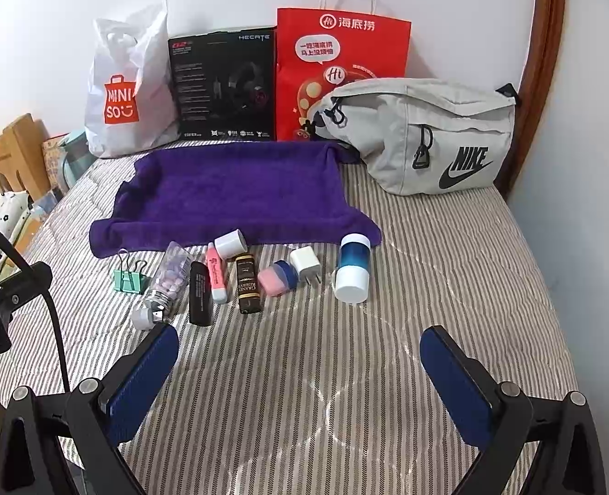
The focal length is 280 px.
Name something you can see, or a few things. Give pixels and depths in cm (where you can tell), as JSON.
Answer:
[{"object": "purple towel", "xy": [234, 193], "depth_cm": 41.9}, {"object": "green binder clip", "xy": [128, 279], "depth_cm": 29.7}, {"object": "clear pill bottle", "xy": [168, 281]}, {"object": "white charger plug", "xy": [307, 265], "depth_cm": 31.0}, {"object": "grey Nike waist bag", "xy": [428, 138], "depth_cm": 36.3}, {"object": "black tube", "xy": [200, 295], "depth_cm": 29.1}]

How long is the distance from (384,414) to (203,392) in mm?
169

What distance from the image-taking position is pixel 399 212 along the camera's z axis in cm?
41.4

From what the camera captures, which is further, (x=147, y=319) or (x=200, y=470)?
(x=147, y=319)

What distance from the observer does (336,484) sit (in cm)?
17.7

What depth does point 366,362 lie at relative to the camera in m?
0.256

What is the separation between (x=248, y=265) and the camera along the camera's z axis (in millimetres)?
324

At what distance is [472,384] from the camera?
0.223 ft

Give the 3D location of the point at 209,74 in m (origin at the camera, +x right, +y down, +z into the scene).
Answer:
(-0.177, -0.326, 0.441)

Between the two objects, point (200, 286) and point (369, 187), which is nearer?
point (200, 286)

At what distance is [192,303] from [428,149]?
0.374 m

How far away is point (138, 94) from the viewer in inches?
16.01

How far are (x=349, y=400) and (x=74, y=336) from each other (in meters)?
0.320

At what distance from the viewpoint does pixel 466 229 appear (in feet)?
1.300

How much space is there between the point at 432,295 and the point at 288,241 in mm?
190

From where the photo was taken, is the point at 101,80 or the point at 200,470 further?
the point at 101,80

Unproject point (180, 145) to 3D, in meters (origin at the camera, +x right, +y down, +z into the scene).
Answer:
(-0.267, -0.221, 0.543)

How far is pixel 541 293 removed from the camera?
31.2 centimetres
